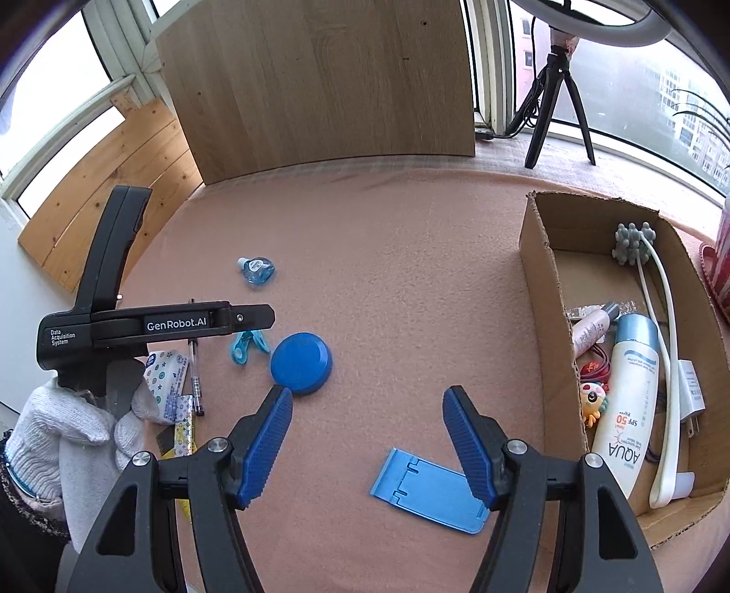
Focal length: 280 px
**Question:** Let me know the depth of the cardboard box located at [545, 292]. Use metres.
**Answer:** Approximately 0.16 m.

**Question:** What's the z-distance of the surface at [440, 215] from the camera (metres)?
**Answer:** Approximately 0.27 m.

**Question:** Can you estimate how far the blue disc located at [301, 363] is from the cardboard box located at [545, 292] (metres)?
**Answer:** Approximately 0.18 m.

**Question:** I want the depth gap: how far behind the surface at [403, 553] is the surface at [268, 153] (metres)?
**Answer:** Approximately 0.29 m.

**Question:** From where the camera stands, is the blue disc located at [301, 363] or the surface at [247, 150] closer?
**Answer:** The blue disc located at [301, 363].

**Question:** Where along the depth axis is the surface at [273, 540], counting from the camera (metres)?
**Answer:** Approximately 0.15 m.

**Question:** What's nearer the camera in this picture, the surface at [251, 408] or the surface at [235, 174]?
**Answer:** The surface at [251, 408].

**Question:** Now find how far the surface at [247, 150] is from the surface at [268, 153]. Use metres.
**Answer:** Approximately 0.05 m.

